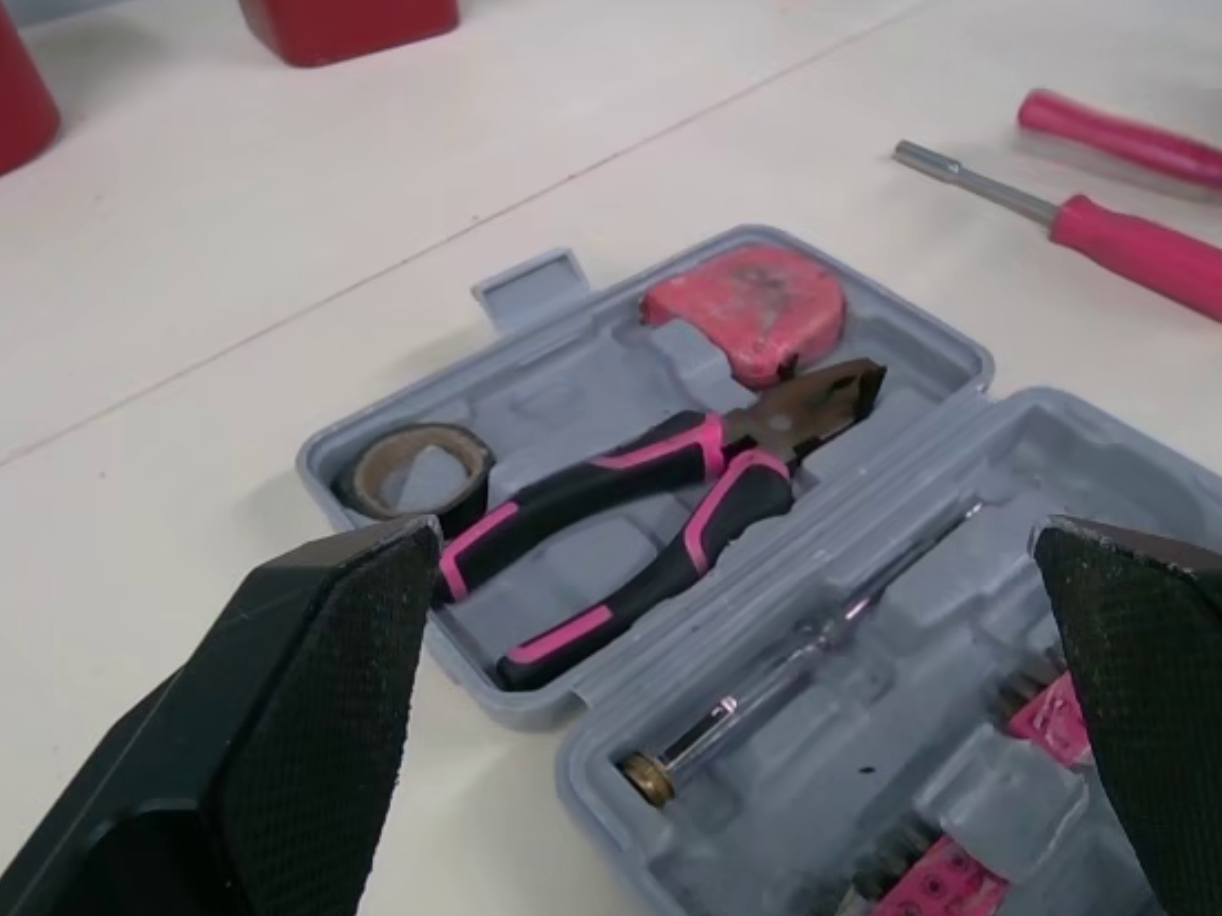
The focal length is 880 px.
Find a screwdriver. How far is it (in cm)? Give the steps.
Position in the image: (1220, 285)
Opposite edges: (1073, 250), (1093, 201)
Span in pixels = √((1093 - 1073)² + (250 - 201)²) = 53 px
Actual span ≈ 2.1 cm
Distance = focal length · actual span / span in pixels = 880 · 2.1 / 53 = 34.9 cm
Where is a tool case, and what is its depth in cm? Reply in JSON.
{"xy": [886, 739], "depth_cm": 20.7}
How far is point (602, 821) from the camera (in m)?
0.183
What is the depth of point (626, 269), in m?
0.353
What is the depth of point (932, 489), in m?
0.248
